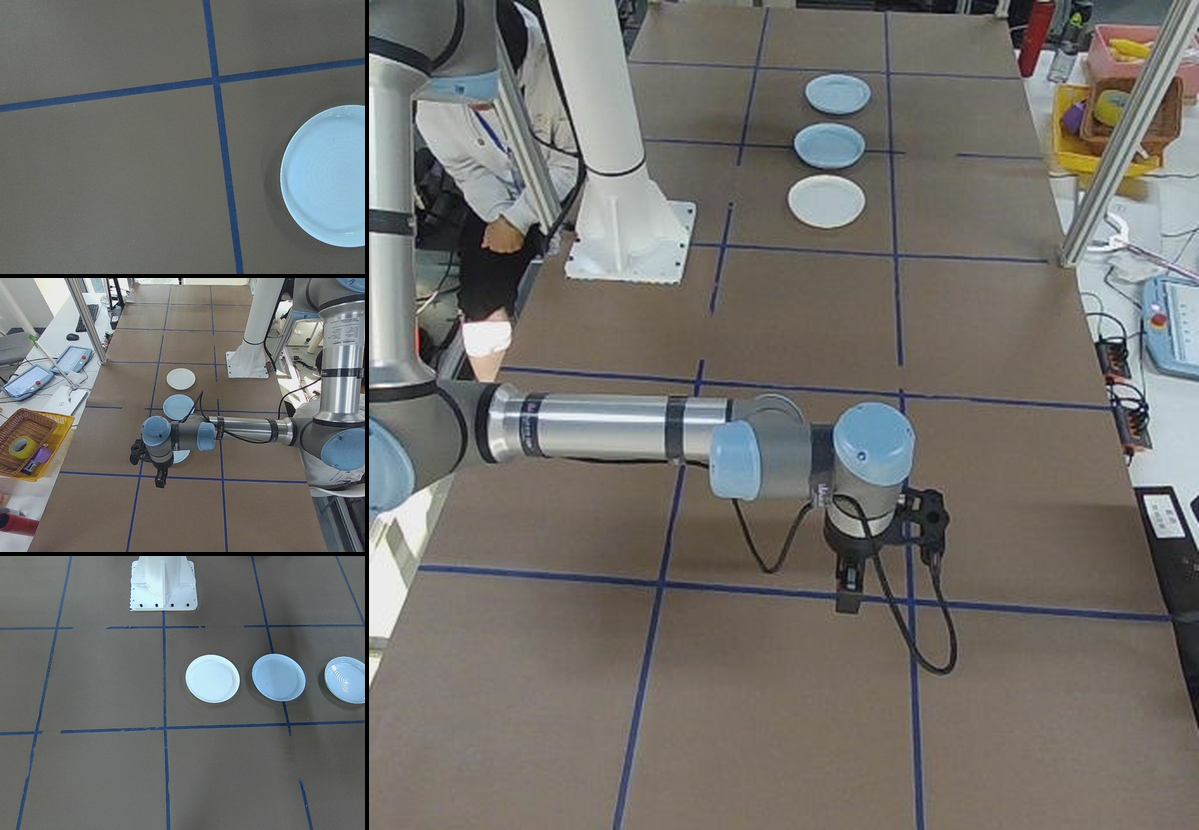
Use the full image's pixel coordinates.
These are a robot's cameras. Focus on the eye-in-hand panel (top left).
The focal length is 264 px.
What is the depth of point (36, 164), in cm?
37.5
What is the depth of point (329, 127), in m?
0.351
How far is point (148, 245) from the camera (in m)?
0.373
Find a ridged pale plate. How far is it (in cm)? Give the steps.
Pixel: (328, 177)
Edge pixels: (322, 111), (322, 241)
Size in pixels = 241 - 111 = 130 px
Actual size ≈ 17.7 cm
Depth = focal length × actual size / size in pixels = 264 × 17.7 / 130 = 35.9 cm
